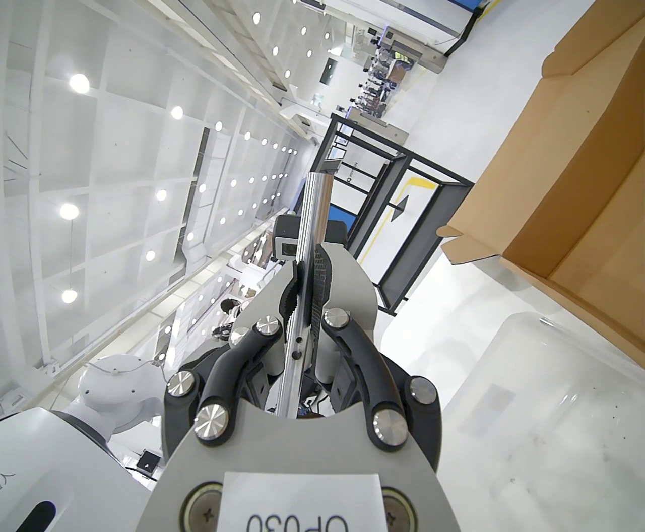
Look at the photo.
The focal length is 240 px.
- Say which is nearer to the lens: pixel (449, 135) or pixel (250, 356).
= pixel (250, 356)
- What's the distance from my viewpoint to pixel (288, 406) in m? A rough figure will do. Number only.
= 0.13
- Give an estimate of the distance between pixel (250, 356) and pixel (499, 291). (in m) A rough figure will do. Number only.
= 0.40
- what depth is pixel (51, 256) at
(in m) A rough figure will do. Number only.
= 2.99
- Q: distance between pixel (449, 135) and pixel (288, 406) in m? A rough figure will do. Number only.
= 3.19
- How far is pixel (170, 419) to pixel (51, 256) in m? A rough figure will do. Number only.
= 4.45
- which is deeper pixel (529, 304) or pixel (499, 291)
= pixel (499, 291)
